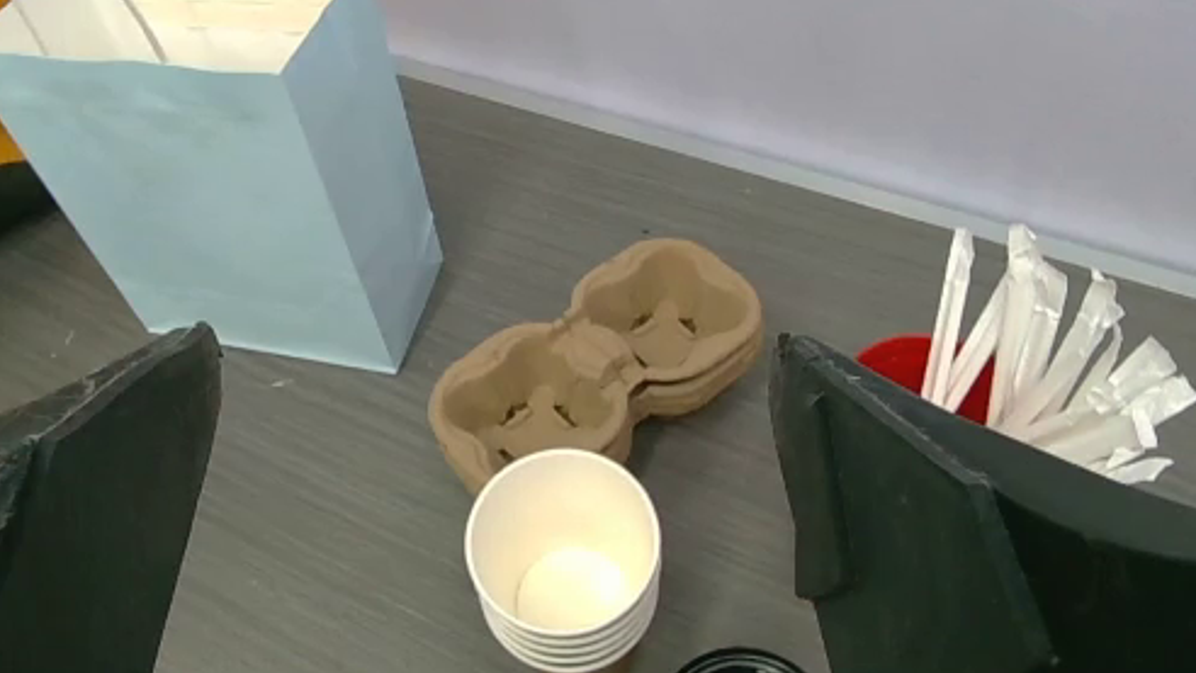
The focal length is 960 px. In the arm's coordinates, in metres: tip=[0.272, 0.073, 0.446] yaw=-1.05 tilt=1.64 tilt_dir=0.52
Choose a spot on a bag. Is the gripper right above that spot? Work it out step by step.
Bag: at (202, 105)
Where the gripper would land: below the image
Offset right in the image ≈ -0.189 m
Offset up in the image ≈ 0.318 m
Image right, in the arm's axes = (cos(yaw), sin(yaw)) = (cos(-1.05), sin(-1.05)) = (0.498, -0.867)
Image up, in the arm's axes = (-sin(yaw), cos(yaw)) = (0.867, 0.498)
Move = offset right · image right + offset up · image up = -0.189 · (0.498, -0.867) + 0.318 · (0.867, 0.498) = (0.182, 0.322) m
Goal = tip + move = (0.272, 0.073) + (0.182, 0.322) = (0.454, 0.395) m
Distance to move = √(0.182² + 0.322²) = 0.370 m
Lined up (within 0.02 m)? 0.370 ≥ 0.02, so no
